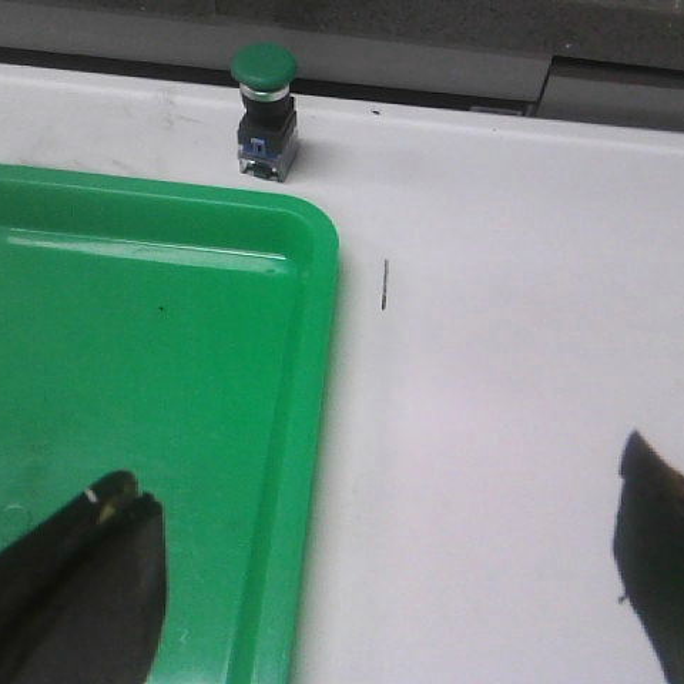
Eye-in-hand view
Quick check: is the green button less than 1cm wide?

No.

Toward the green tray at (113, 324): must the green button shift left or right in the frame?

Left.

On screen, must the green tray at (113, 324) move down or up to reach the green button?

Up.

